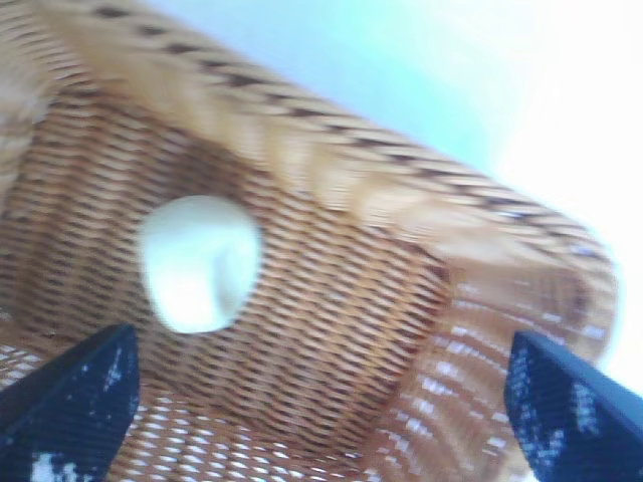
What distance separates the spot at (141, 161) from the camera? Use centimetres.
25.0 centimetres
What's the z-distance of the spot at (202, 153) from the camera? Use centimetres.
25.1 centimetres
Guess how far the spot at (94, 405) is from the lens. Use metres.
0.100 metres
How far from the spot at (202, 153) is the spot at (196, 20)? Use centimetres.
6.2 centimetres
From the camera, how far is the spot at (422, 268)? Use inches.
10.3 inches
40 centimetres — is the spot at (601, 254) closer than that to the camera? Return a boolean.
true
